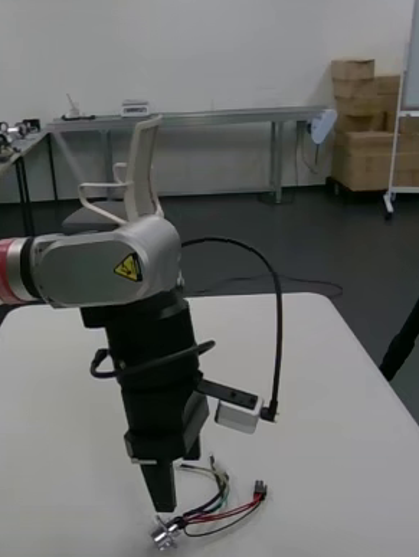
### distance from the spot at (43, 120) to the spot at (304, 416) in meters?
4.75 m

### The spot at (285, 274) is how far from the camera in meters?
3.66 m

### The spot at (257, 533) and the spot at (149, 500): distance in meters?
0.14 m

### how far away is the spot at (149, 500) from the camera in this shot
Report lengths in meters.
0.70 m

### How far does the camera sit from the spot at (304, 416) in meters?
0.87 m

